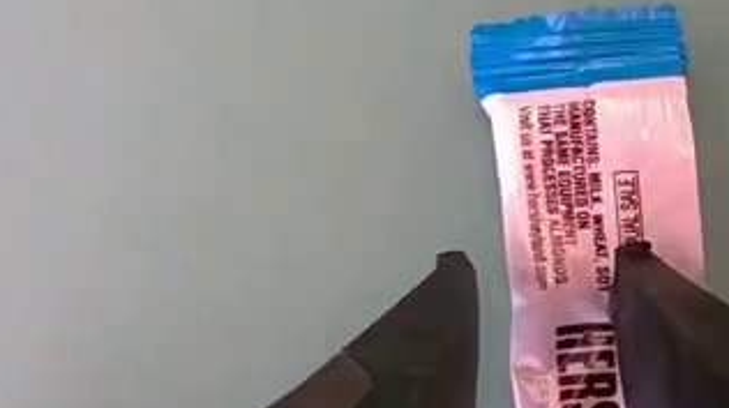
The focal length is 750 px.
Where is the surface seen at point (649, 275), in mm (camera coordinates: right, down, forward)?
(37, 9, 93)

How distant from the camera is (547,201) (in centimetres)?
10.4

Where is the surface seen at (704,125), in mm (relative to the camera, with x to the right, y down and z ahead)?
(56, -13, 116)

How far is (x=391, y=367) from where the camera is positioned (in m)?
0.07

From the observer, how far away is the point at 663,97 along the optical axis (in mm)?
100

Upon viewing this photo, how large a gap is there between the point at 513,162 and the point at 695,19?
1.71 inches

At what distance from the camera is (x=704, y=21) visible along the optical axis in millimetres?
116

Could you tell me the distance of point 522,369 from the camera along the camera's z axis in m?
0.10

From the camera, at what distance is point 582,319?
0.338 ft

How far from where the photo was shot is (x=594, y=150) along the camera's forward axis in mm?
103

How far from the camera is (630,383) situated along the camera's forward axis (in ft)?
0.30

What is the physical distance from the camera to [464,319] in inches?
3.46

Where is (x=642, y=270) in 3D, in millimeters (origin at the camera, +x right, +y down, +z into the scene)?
(36, 9, 94)
